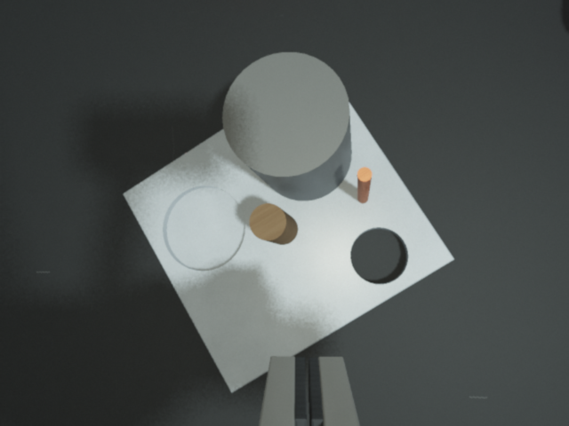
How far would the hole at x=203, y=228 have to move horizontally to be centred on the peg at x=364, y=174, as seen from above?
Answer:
About 8.5 cm.
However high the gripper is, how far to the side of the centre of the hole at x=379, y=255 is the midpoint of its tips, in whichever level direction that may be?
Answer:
About 4.1 cm.
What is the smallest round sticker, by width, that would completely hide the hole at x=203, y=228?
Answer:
About 4.5 cm.
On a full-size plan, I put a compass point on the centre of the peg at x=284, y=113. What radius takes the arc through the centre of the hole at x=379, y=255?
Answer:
About 6.4 cm.
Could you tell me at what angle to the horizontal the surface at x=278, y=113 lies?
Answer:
About 0 degrees.
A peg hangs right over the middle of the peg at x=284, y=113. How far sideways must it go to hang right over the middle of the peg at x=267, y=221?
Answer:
About 4.1 cm.
